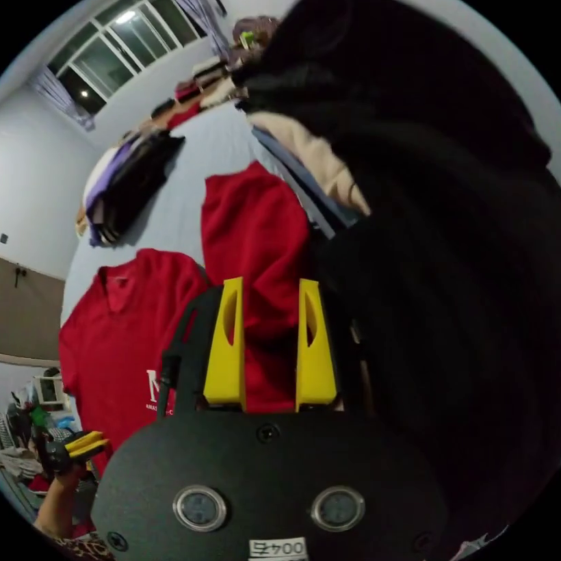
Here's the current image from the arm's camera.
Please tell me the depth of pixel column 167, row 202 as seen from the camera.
34.9 centimeters
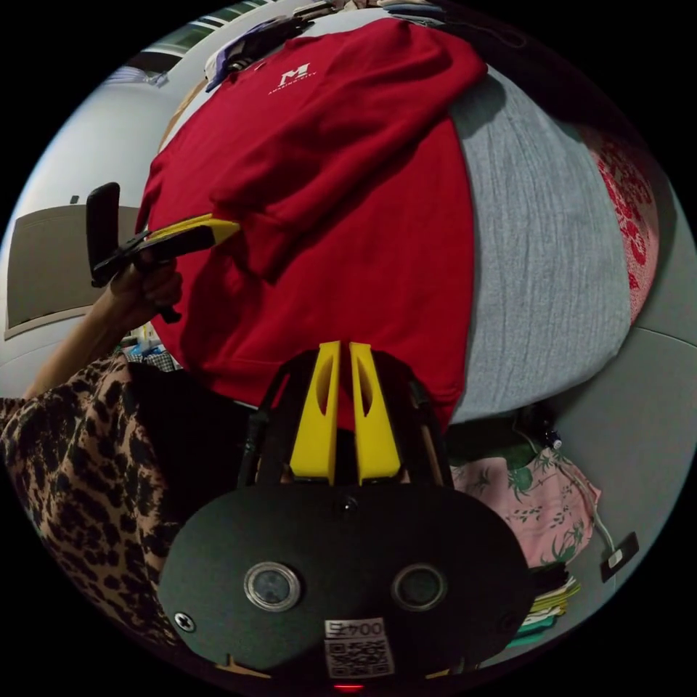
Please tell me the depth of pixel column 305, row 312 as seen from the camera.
17.9 centimeters
